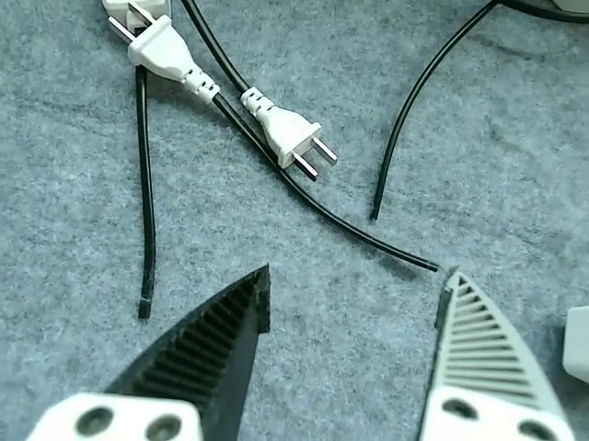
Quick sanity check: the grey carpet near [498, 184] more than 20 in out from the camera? no
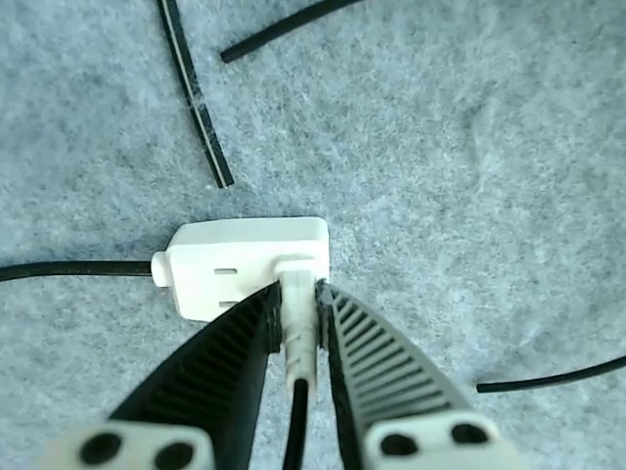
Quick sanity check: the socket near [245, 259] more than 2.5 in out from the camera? yes
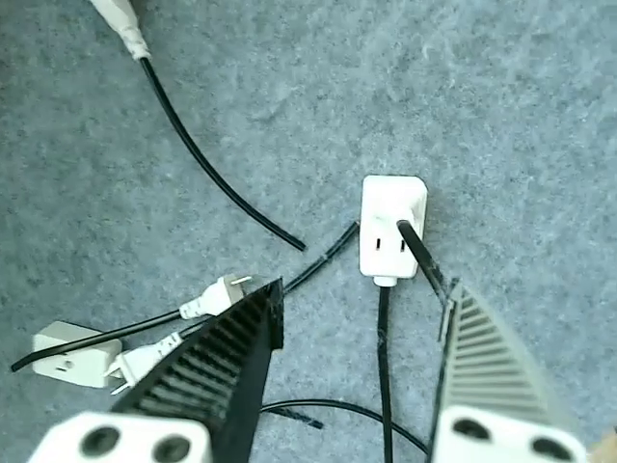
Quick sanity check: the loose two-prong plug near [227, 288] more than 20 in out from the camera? no
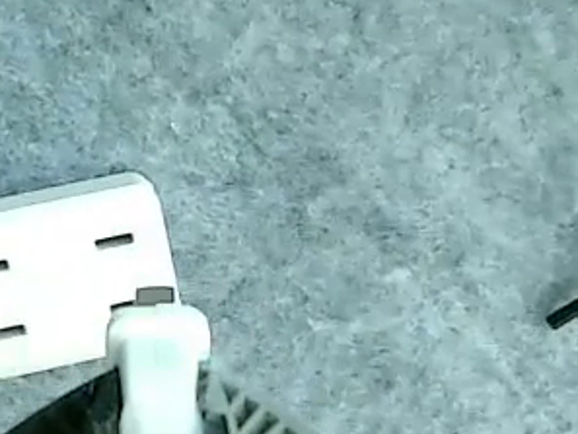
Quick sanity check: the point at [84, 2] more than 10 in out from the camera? no
